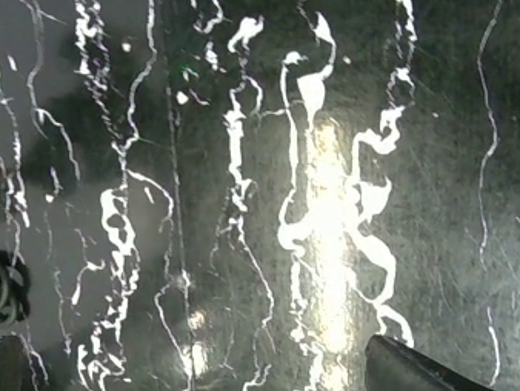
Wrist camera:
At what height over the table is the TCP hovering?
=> 18.4 centimetres
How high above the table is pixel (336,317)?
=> 0.0 centimetres
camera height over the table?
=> 29.6 centimetres
